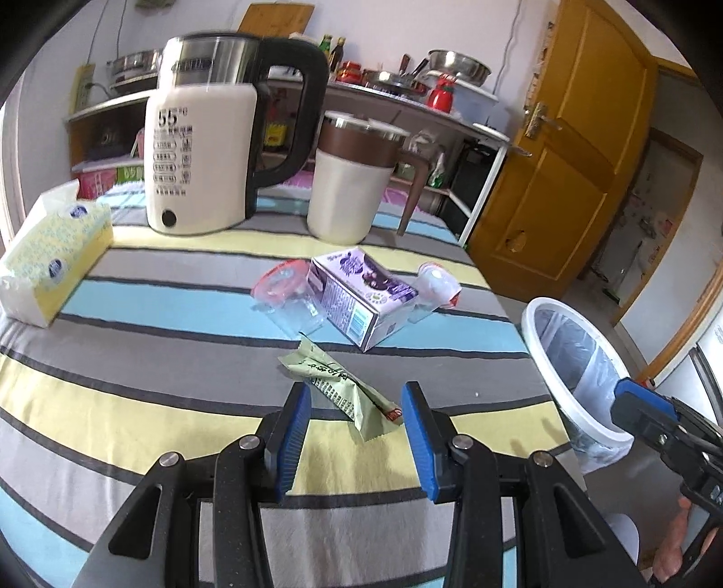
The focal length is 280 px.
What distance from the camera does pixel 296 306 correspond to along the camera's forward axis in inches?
8.32

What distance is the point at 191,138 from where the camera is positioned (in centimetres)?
18.0

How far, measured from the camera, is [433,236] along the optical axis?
0.380 meters

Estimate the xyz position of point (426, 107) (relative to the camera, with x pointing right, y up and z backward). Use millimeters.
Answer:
(210, 641, -661)

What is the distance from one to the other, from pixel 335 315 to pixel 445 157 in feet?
4.167

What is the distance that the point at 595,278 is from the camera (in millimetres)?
2223

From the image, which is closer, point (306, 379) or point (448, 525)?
point (448, 525)

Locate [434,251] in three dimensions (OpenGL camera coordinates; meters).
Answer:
(0.099, 0.085, -0.348)

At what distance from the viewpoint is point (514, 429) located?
17.5 centimetres

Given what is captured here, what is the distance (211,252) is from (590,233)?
65.94 inches

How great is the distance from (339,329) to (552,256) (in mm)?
1462

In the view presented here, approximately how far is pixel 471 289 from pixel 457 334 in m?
0.092

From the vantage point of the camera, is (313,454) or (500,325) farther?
(500,325)

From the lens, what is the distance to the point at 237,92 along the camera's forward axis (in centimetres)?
17.5

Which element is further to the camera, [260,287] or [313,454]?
[260,287]

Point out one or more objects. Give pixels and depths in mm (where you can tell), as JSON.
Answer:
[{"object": "tissue box", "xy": [49, 262]}, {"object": "brown-topped jug", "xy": [350, 180], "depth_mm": 243}, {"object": "striped tablecloth", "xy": [135, 407], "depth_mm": 117}, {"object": "cream kettle", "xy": [203, 149], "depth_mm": 195}, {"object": "green wrapper", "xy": [343, 388], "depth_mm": 152}, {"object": "purple carton", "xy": [361, 296], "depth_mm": 181}]

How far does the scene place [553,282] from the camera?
1.300m

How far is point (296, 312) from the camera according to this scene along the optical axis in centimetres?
20.7
